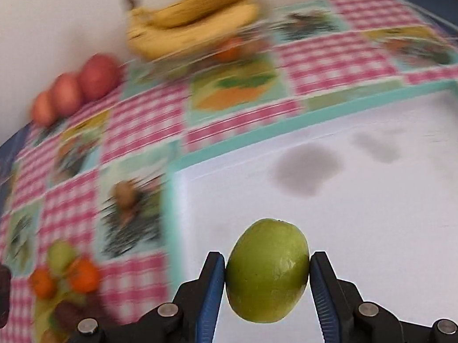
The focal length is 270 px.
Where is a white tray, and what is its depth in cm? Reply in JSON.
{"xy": [398, 169], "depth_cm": 20.3}
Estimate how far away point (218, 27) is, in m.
0.27
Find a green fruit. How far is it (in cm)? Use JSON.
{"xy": [268, 271], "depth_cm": 10.3}
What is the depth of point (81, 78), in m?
0.33
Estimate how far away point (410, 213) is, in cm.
18.5
